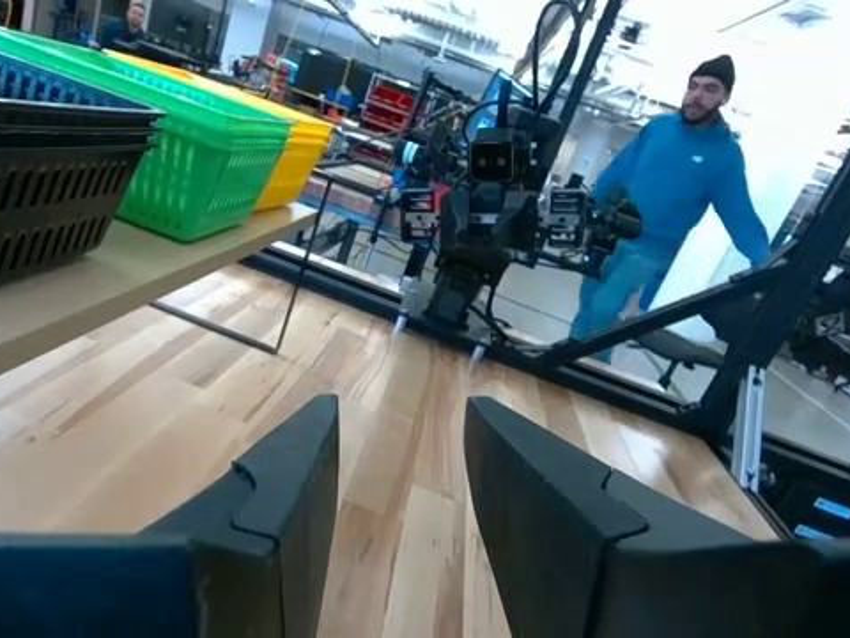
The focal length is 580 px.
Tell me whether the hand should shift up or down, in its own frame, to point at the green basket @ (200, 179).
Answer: up
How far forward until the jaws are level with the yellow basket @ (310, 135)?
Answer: 0.348 m
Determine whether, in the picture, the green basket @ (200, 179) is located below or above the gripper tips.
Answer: above
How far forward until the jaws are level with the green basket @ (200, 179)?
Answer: 0.192 m
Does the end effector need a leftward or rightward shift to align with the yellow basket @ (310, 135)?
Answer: left
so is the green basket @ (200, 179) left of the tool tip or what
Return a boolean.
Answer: true
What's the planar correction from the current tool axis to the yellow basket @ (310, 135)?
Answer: left: 0.048 m, up: 0.042 m
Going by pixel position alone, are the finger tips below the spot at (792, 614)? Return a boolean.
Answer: false
